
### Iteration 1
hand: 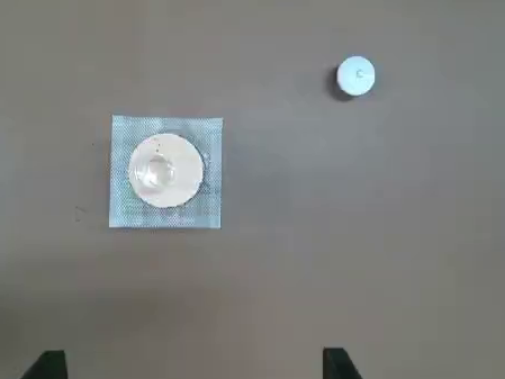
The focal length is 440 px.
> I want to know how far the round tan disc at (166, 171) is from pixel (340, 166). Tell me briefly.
Around 10.4 inches.
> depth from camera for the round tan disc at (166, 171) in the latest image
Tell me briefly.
The depth is 19.0 inches.

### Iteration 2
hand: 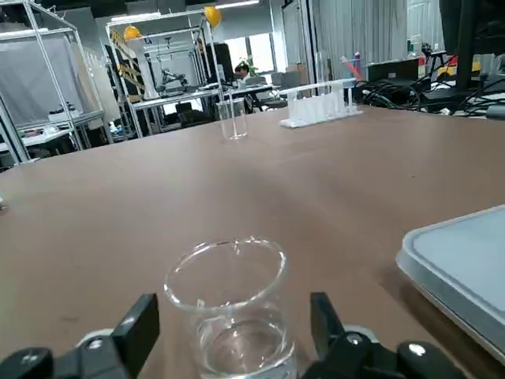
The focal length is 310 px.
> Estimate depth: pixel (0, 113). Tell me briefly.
It's roughly 40.9 inches from the lens.
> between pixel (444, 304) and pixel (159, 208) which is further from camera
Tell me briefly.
That would be pixel (159, 208).

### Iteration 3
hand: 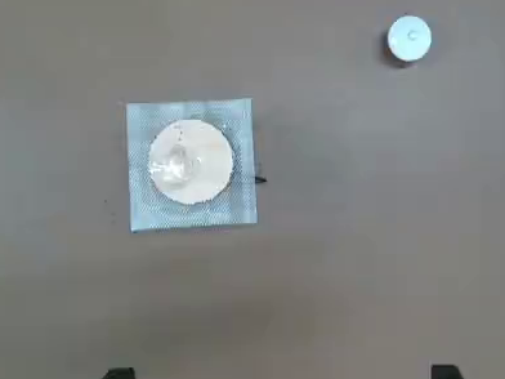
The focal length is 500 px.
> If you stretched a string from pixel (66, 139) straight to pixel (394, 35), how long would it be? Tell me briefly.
Best guess: 16.6 inches.
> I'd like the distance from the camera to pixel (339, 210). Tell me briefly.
Close to 24.3 inches.
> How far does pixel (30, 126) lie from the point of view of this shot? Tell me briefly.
Around 25.9 inches.
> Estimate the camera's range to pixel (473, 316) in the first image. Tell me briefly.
25.6 inches.
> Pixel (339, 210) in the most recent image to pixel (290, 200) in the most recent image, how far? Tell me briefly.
~2.5 inches
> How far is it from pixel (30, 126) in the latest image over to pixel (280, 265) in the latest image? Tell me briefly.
I'd say 14.0 inches.
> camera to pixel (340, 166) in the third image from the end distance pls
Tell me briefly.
The camera is 24.8 inches from pixel (340, 166) in the third image from the end.
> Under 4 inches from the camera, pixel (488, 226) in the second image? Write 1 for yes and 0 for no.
0
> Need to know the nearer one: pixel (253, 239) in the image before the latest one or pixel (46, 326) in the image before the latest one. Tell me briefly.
Pixel (46, 326) in the image before the latest one is nearer the lens.
